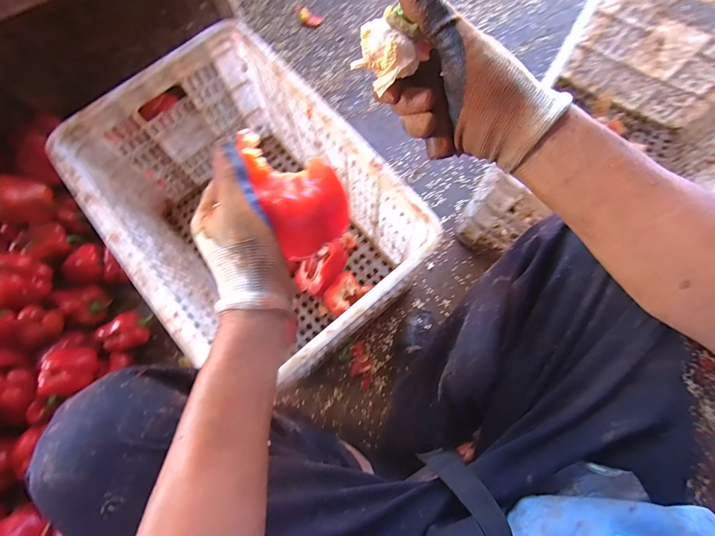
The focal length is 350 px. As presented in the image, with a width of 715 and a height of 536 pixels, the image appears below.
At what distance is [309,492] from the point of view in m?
0.334

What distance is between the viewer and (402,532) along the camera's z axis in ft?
1.139

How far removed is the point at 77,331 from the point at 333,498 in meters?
0.622

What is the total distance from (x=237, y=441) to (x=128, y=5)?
0.821 meters

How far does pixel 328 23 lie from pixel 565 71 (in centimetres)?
57.4

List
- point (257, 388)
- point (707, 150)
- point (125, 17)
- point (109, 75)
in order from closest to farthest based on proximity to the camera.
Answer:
point (257, 388)
point (707, 150)
point (125, 17)
point (109, 75)

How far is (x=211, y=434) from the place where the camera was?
236mm

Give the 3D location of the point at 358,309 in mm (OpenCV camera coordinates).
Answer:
(2, 52, 438)

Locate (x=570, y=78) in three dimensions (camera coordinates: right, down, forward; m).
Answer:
(0.465, -0.416, 0.771)

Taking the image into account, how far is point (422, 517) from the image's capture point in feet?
1.159

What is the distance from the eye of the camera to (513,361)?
1.262ft

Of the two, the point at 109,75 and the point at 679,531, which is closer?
the point at 679,531

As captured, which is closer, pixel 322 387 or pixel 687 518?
pixel 687 518

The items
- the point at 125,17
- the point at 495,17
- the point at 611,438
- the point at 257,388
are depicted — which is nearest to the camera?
the point at 257,388

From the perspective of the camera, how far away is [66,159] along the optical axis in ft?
1.675

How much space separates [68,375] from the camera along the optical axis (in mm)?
605

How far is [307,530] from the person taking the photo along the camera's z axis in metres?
0.318

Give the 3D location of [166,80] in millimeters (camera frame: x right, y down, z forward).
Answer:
(-304, -299, 560)

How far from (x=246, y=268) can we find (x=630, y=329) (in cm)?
32.9

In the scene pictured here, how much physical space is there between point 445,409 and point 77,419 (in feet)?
1.365

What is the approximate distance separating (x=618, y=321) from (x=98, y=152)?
0.744 meters

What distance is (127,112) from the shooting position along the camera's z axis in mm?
560

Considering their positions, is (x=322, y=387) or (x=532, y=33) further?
(x=532, y=33)
